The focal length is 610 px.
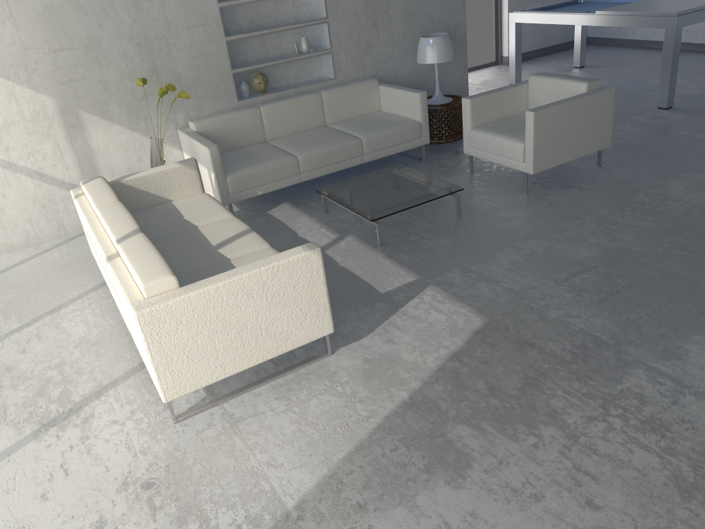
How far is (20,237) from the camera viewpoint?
4.61 m

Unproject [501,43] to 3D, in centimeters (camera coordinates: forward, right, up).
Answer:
(843, 206, 305)

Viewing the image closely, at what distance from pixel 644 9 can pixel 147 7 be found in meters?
4.42

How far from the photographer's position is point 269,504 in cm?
216

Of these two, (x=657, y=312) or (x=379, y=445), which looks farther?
(x=657, y=312)

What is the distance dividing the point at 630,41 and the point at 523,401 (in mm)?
7669

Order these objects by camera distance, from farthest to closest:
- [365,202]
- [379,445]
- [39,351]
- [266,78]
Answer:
[266,78]
[365,202]
[39,351]
[379,445]

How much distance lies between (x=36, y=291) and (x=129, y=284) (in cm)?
181

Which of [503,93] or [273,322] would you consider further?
[503,93]

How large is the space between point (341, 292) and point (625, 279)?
1505mm

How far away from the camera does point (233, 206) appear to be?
4.85 meters

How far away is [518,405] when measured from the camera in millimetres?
2449

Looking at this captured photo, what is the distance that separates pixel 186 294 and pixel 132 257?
0.39 meters

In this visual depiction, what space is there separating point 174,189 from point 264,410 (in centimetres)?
196

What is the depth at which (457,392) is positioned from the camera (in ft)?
8.40

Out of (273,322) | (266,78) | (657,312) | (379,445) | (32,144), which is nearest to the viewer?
(379,445)

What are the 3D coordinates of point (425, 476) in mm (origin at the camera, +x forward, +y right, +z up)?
(2185, 262, -758)

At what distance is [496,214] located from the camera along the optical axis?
410 centimetres

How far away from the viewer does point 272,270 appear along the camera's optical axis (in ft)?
8.27

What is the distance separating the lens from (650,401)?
7.81 feet

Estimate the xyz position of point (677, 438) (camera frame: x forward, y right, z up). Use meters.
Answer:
(2.20, 1.17, -0.63)

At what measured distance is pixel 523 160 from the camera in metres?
4.26

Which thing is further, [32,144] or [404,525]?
[32,144]
